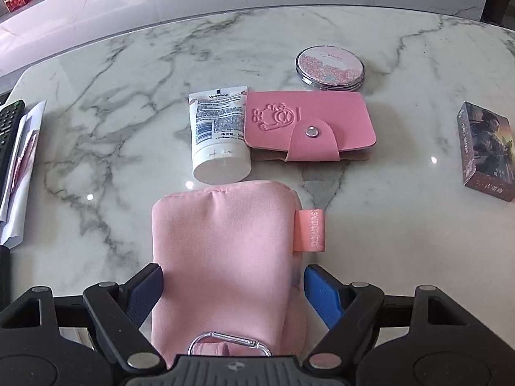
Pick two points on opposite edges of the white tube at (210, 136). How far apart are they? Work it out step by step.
Physical span ≈ 4.0 cm
Edges: (191, 138), (244, 134)
Span in pixels = √((244 − 191)² + (138 − 134)²) = 53 px
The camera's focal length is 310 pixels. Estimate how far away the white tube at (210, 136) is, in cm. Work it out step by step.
Depth = focal length × physical span / span in pixels = 310 × 4.0 / 53 = 23.4 cm
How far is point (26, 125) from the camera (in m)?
0.283
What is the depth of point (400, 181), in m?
0.213
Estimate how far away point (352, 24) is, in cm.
33.4
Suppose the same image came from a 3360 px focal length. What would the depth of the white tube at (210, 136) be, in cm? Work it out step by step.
Depth = focal length × physical span / span in pixels = 3360 × 4.0 / 53 = 253.6 cm
